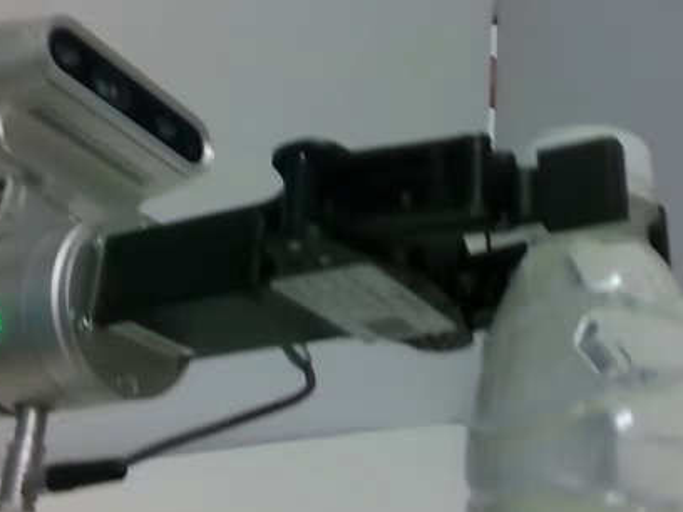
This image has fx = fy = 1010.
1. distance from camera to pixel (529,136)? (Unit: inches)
around 32.1 in
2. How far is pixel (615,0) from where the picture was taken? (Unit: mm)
around 699 mm
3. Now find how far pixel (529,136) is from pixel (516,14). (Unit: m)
around 0.105 m
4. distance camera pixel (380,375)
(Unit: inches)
around 33.6 in
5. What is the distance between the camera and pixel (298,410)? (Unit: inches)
around 32.9 in
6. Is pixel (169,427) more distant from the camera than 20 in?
yep
